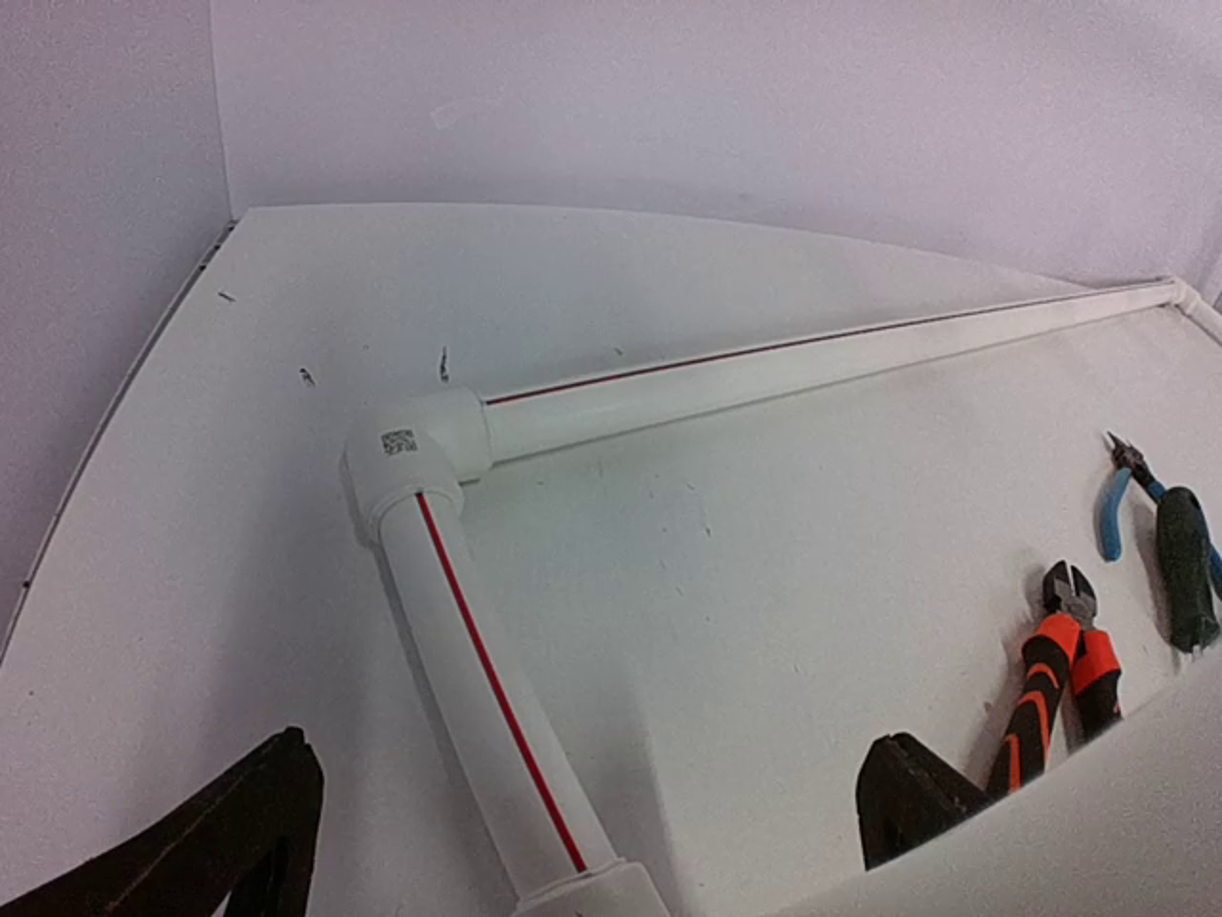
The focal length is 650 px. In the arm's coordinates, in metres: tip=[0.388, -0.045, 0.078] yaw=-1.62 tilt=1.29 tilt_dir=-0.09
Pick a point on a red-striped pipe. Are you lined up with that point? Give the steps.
Red-striped pipe: at (468, 660)
Going straight down, the gripper lands at: (563, 849)
Error right in the picture ~ -0.024 m
Error up in the picture ~ 0.048 m
Picture right, in the arm's axes = (cos(yaw), sin(yaw)) = (cos(-1.62), sin(-1.62)) = (-0.049, -0.999)
Picture up, in the arm's axes = (-sin(yaw), cos(yaw)) = (0.999, -0.049)
Move = error right * picture right + error up * picture up = -0.024 * (-0.049, -0.999) + 0.048 * (0.999, -0.049) = (0.049, 0.022) m
New position = tip + move = (0.388, -0.045) + (0.049, 0.022) = (0.437, -0.023) m
Distance to move = sqrt(0.049**2 + 0.022**2) = 0.054 m
Lined up (within 0.02 m)? 0.054 >= 0.02, so no
